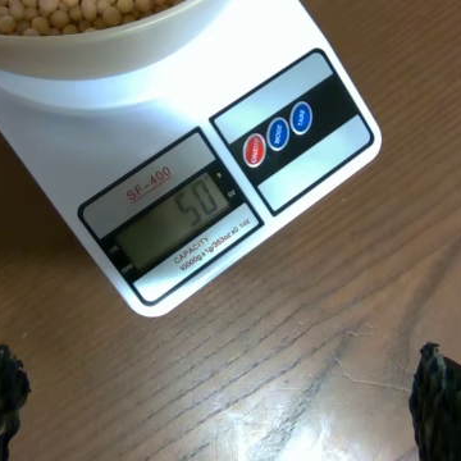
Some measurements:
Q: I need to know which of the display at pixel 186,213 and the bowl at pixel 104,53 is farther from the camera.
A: the display
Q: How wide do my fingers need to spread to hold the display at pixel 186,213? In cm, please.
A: 2.0 cm
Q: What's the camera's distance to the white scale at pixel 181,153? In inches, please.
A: 7.6 in
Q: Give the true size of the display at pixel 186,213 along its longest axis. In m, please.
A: 0.051 m
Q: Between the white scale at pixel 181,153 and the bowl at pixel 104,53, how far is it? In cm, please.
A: 8.4 cm
